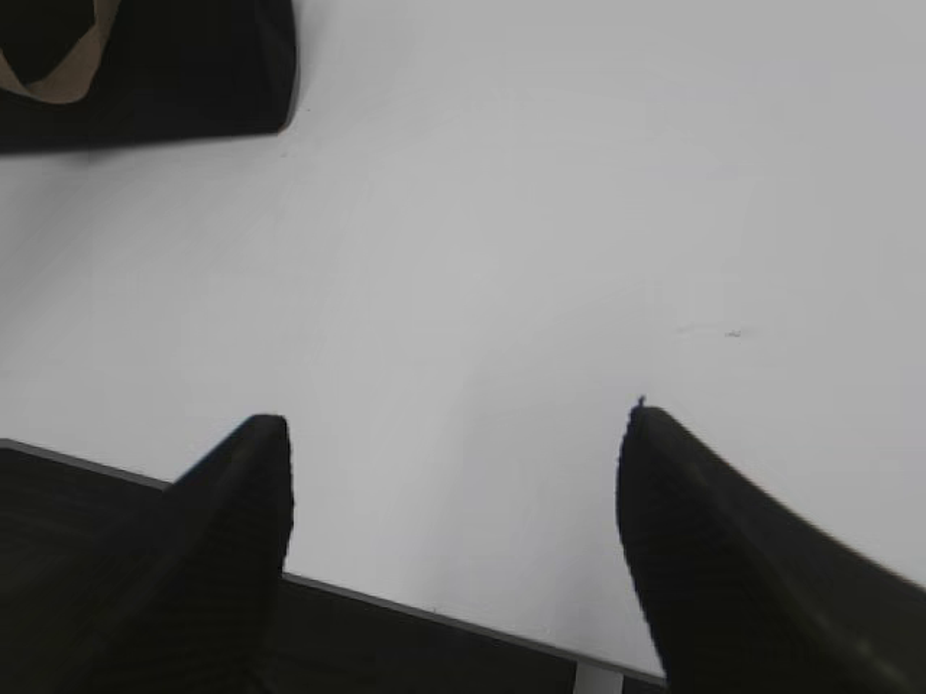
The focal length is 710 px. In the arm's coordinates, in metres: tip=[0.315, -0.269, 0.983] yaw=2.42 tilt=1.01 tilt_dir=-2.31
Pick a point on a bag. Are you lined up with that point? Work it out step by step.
Bag: pixel (158, 67)
Where the gripper would land if lowered straight down: (440, 661)
Error right in the picture ≈ -0.163 m
Error up in the picture ≈ 0.305 m
Picture right, in the arm's axes = (cos(yaw), sin(yaw)) = (cos(2.42), sin(2.42)) = (-0.751, 0.661)
Picture up, in the arm's axes = (-sin(yaw), cos(yaw)) = (-0.661, -0.751)
Move = error right × picture right + error up × picture up = -0.163 × (-0.751, 0.661) + 0.305 × (-0.661, -0.751) = (-0.079, -0.337) m
Target = tip + move = (0.315, -0.269) + (-0.079, -0.337) = (0.236, -0.606) m
Distance to move = √((-0.079)² + (-0.337)²) = 0.346 m
Lined up (within 0.02 m)? 0.346 ≥ 0.02, so no
